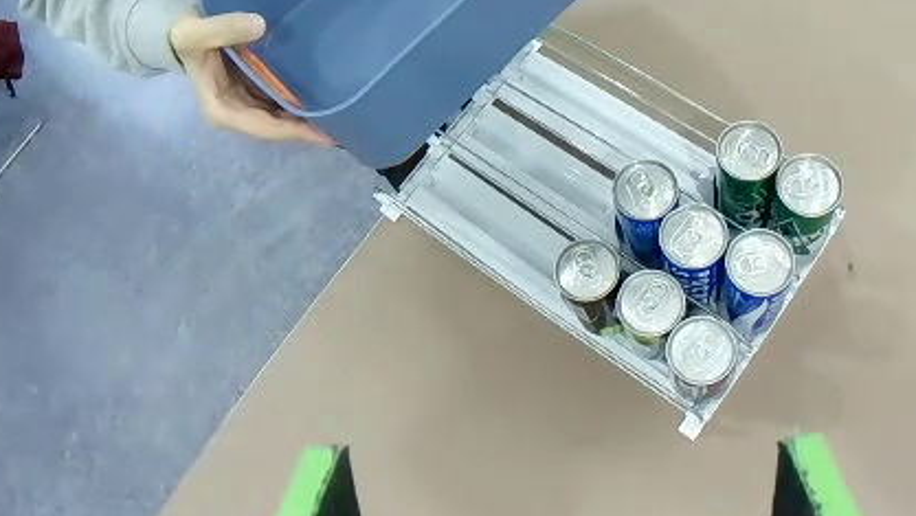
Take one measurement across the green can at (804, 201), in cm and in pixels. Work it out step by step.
Physical span ≈ 4.9 cm
Opposite edges: (777, 188), (834, 216)
Span in the image = sqrt((834 - 777)^2 + (216 - 188)^2) = 64 px
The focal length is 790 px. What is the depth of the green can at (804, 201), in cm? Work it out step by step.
Distance = focal length * physical span / span in the image = 790 * 4.9 / 64 = 60.5 cm
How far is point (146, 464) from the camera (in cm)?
164.6
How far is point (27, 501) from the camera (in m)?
1.64
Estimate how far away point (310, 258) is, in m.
1.79
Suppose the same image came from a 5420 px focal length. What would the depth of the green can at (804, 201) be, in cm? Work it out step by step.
Distance = focal length * physical span / span in the image = 5420 * 4.9 / 64 = 415.0 cm
